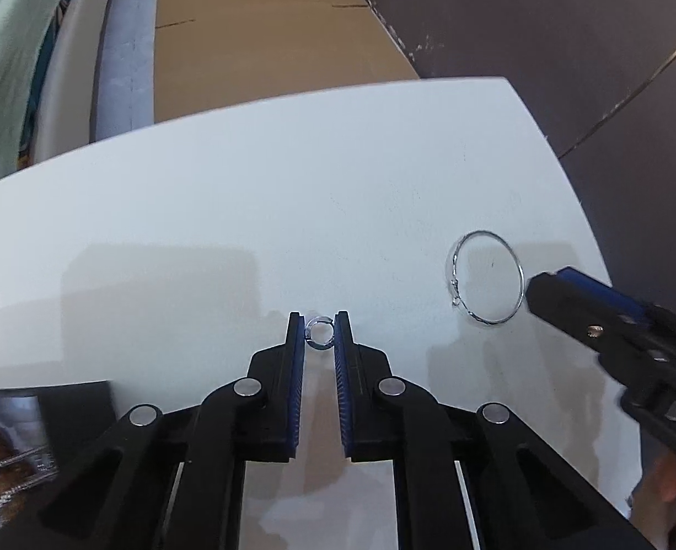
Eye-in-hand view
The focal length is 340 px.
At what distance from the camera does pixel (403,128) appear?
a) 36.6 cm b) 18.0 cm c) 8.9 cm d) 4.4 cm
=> b
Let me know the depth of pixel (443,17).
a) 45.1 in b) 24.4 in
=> b
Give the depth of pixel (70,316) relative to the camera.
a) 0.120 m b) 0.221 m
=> a
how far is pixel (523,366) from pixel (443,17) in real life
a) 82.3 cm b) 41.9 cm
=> a
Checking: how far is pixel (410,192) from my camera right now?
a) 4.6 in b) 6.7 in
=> b
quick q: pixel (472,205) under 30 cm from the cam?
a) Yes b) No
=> a
